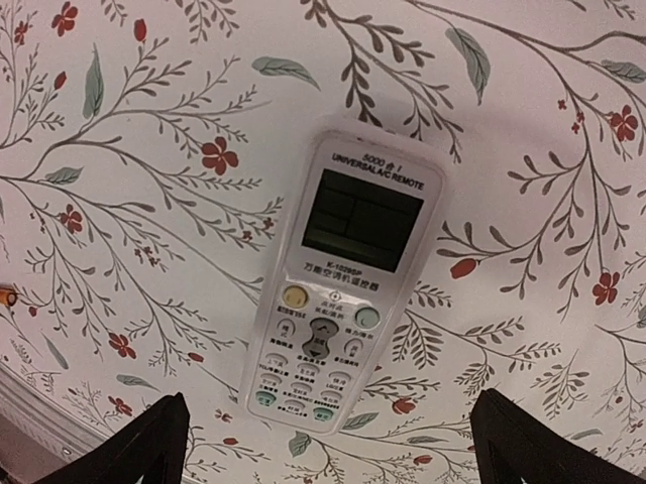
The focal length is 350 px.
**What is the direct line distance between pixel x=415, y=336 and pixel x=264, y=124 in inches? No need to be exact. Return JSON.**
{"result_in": 4}

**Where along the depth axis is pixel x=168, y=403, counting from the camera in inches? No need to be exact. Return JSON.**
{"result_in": 3}

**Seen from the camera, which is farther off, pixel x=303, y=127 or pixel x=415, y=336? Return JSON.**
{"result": "pixel x=415, y=336"}

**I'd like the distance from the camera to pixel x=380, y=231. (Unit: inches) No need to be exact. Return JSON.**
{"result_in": 4}

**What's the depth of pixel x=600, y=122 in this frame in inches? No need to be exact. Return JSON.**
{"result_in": 4}

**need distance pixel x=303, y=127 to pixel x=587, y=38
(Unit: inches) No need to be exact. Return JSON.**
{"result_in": 5}

